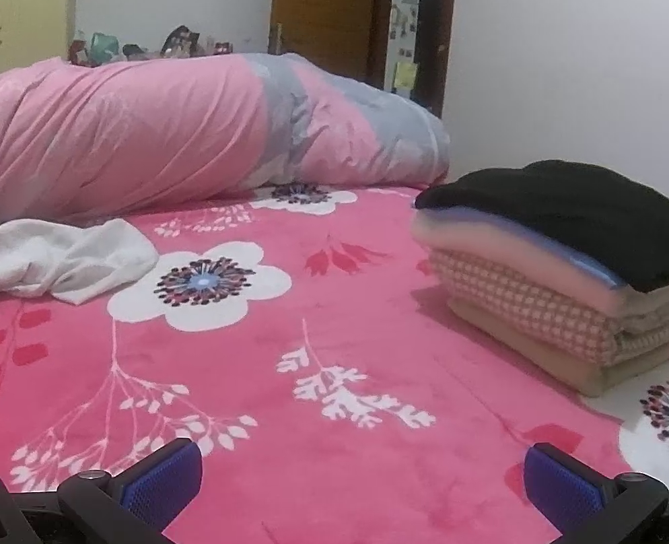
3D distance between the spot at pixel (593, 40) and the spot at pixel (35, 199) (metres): 1.627
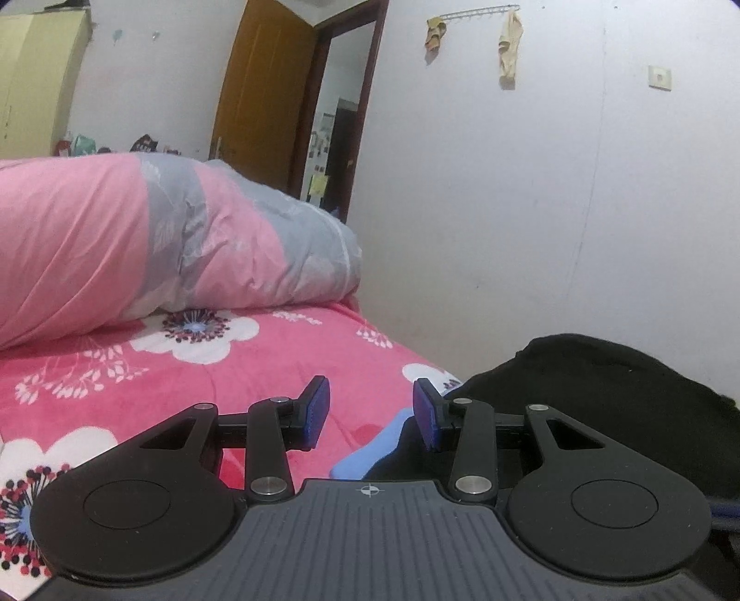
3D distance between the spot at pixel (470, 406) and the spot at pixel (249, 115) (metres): 2.189
